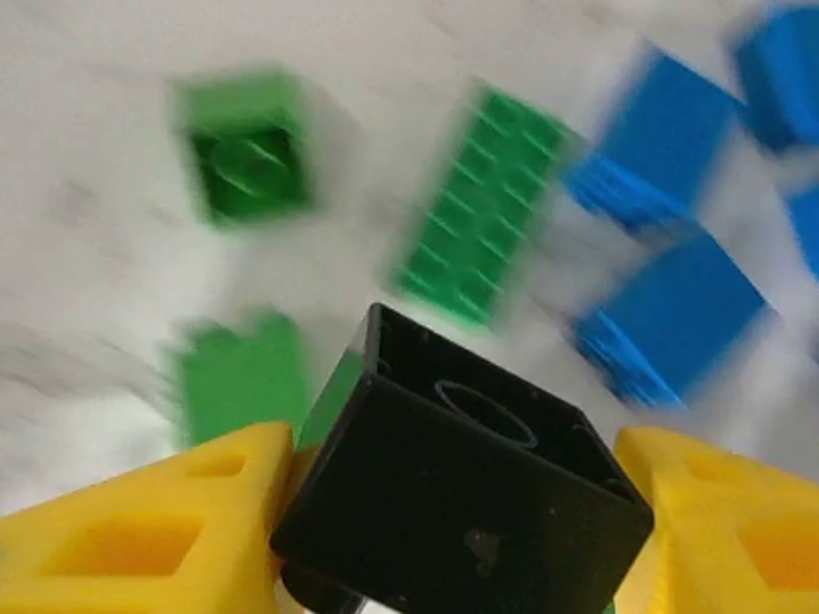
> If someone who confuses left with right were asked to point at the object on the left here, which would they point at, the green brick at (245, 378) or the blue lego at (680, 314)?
The blue lego.
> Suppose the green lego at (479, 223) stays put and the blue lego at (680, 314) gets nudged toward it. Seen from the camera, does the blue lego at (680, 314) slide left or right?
Left.
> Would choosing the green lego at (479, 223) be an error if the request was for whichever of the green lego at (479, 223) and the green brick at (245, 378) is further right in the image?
No.
